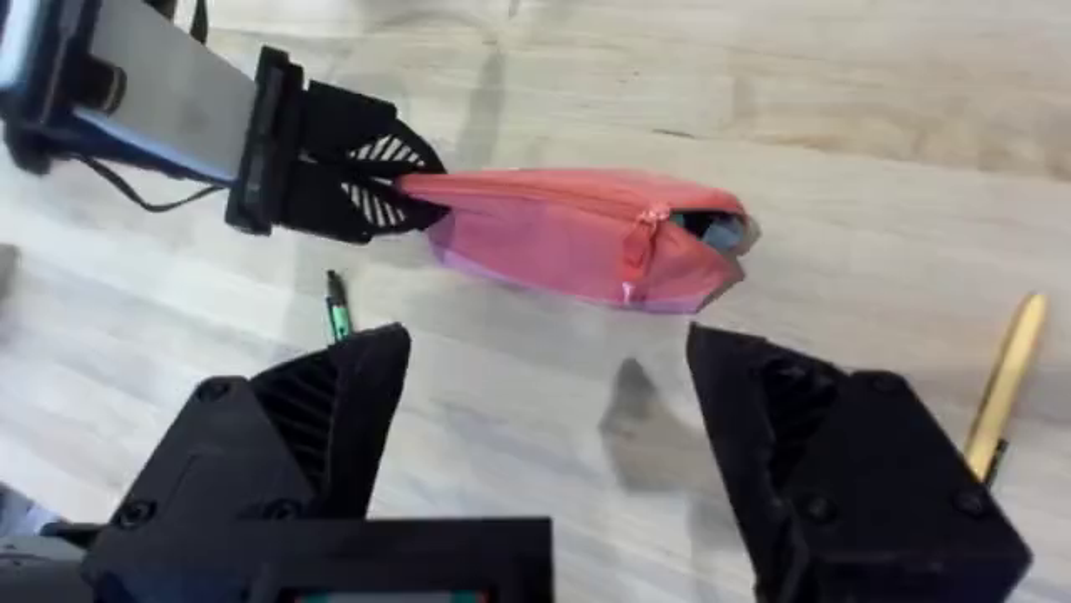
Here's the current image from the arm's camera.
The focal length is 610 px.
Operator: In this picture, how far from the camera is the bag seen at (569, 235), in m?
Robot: 0.368m
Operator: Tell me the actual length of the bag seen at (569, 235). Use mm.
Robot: 194mm
